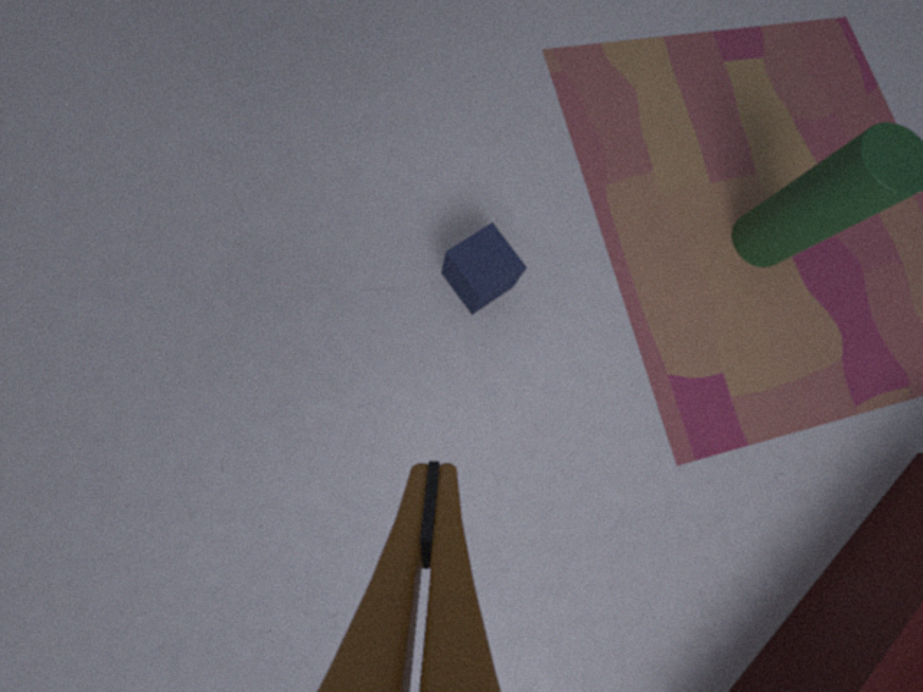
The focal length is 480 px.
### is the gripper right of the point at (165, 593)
yes

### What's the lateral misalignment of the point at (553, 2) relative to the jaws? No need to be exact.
right by 6 cm

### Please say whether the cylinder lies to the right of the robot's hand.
yes

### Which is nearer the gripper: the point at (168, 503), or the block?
the block

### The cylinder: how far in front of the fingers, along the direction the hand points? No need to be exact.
about 15 cm

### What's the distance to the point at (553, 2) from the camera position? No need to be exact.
about 30 cm

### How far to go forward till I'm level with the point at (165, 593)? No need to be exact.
about 4 cm

